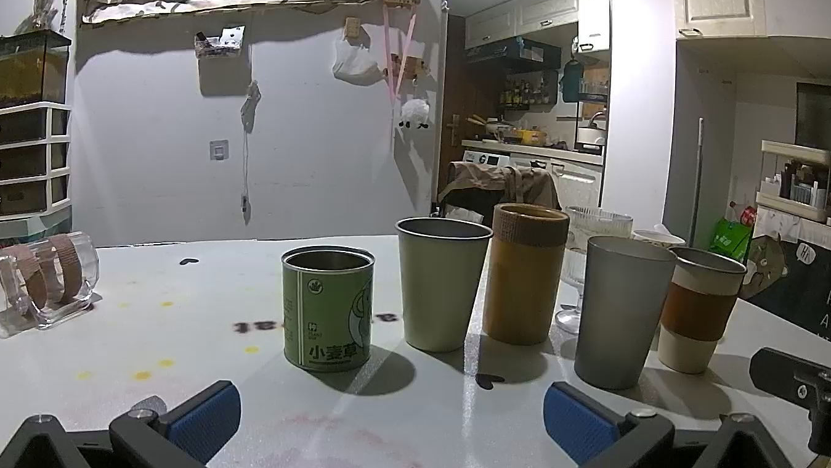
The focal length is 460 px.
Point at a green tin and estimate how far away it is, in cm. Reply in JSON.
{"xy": [326, 280], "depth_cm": 34.0}
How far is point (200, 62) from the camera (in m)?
1.15
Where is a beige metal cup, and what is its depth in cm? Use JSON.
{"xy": [442, 252], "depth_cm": 36.9}
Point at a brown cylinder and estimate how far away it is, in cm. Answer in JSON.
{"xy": [528, 235], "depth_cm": 39.6}
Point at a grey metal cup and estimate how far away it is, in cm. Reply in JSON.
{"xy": [627, 274], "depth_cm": 31.4}
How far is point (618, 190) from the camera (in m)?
2.02
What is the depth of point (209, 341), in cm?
39.5
